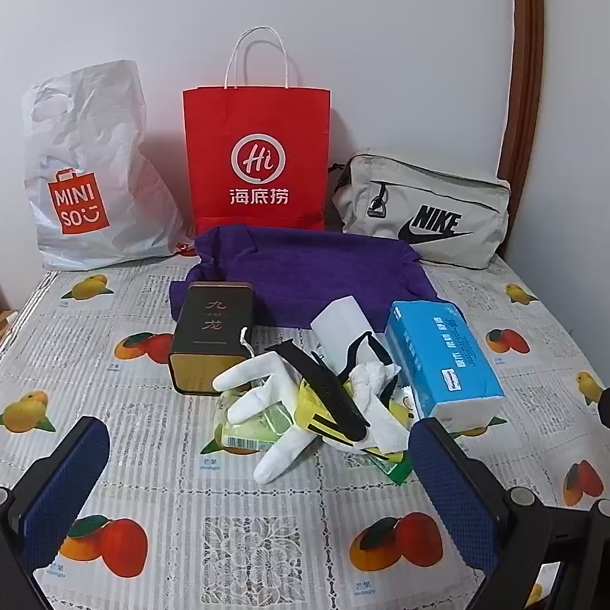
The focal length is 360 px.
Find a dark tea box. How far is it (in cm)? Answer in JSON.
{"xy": [210, 334], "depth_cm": 34.9}
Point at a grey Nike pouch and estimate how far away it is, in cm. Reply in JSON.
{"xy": [426, 209], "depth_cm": 55.6}
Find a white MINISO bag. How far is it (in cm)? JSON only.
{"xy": [84, 175], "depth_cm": 43.0}
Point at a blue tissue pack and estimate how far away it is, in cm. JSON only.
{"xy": [442, 359], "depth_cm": 33.0}
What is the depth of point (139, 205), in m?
0.491
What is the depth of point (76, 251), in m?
0.522
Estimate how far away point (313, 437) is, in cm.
29.5
